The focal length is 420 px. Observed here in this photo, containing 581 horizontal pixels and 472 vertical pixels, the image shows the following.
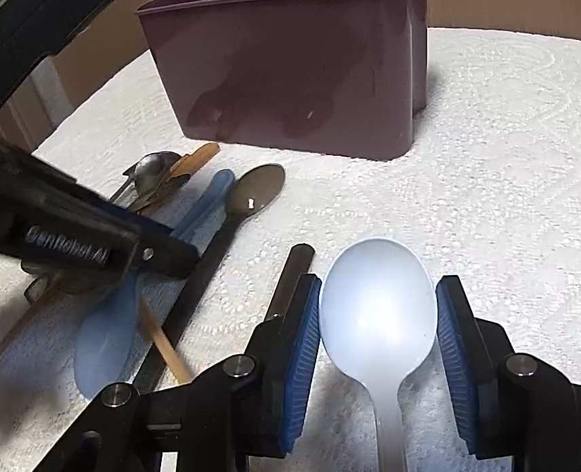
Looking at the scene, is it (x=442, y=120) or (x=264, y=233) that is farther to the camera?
(x=442, y=120)

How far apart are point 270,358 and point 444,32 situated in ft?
1.269

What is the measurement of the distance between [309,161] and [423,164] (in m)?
0.070

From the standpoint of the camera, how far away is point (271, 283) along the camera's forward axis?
0.200m

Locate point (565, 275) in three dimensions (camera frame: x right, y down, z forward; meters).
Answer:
(0.121, 0.022, 0.158)

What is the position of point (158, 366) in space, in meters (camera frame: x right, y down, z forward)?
(-0.063, 0.060, 0.180)

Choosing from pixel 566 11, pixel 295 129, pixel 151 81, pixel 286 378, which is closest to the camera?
pixel 286 378

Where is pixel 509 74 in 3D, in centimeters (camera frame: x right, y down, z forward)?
(17.0, -12.6, 27.8)

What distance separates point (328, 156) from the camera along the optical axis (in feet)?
0.842

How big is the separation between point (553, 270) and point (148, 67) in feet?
1.507

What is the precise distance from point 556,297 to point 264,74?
0.639 feet

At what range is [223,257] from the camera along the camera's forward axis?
21.8cm

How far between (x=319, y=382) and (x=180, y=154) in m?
0.202

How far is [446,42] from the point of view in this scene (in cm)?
34.1

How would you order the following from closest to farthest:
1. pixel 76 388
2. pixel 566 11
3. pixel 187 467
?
pixel 187 467
pixel 76 388
pixel 566 11

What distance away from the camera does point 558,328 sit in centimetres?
14.3

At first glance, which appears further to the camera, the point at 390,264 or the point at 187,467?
the point at 390,264

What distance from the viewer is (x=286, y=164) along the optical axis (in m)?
0.261

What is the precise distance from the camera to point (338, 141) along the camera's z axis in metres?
0.245

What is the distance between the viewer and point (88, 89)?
69.1 cm

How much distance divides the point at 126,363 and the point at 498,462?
15.7 centimetres

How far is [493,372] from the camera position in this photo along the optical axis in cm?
7.0

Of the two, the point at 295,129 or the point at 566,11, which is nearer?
the point at 295,129
